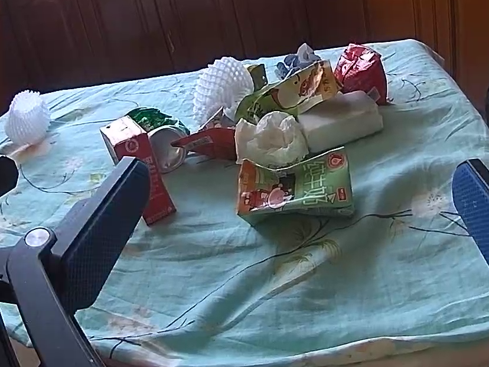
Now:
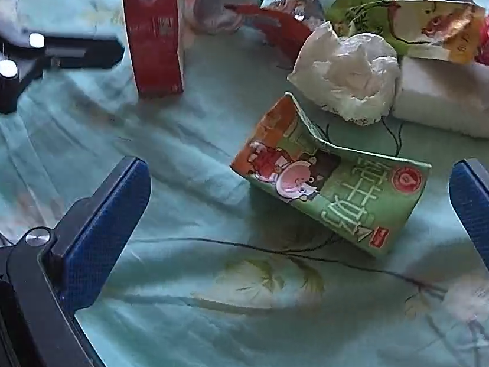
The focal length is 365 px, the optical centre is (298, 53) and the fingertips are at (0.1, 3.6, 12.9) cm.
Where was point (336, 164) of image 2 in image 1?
[294, 178]
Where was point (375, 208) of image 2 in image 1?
[329, 182]
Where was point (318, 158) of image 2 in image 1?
[282, 182]
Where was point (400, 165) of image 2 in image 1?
[327, 156]
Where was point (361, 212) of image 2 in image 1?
[323, 188]
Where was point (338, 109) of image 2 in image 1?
[277, 161]
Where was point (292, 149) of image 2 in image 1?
[265, 186]
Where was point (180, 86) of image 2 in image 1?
[172, 206]
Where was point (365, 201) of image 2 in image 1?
[321, 183]
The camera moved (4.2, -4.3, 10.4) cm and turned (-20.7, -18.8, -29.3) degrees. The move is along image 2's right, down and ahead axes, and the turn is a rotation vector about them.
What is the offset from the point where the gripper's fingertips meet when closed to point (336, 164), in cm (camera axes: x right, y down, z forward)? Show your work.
Match in image 1: (294, 178)
Lens distortion: small
Without the rotation = (294, 178) rotated by (20.7, 18.8, 29.3) degrees = (383, 60)
Disparity in y = 60 - 164 = -104 px
Pixels from centre = 60 - 53 = 7 px
Depth = (focal length * move down - pixels from centre * move ahead) / disparity = (365 * (-4.3) - 7 * 10.4) / (-104) = (-1569.5 - 72.8) / (-104) = -1642.3 / (-104) = 15.8 cm
Right of the camera ~ 1.7 cm
Down from the camera ~ 5.0 cm
Offset = (right, down, depth) - fingertips = (1.7, 5.0, 15.8) - (0.1, 3.6, 12.9) = (1.6, 1.4, 2.9) cm
If I closed now, would that point be between the fingertips? no
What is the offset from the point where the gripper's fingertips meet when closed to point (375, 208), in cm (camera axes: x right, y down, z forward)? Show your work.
Match in image 1: (329, 182)
Lens distortion: large, but it mostly cancels out here
Without the rotation = (329, 182) rotated by (20.7, 18.8, 29.3) degrees = (411, 82)
Disparity in y = 82 - 208 = -126 px
Pixels from centre = 82 - 53 = 29 px
Depth = (focal length * move down - pixels from centre * move ahead) / disparity = (365 * (-4.3) - 29 * 10.4) / (-126) = (-1569.5 - 301.6) / (-126) = -1871.1 / (-126) = 14.8 cm
Right of the camera ~ 3.4 cm
Down from the camera ~ 6.8 cm
Offset = (right, down, depth) - fingertips = (3.4, 6.8, 14.8) - (0.1, 3.6, 12.9) = (3.3, 3.2, 1.9) cm
If I closed now, would that point be between the fingertips? no
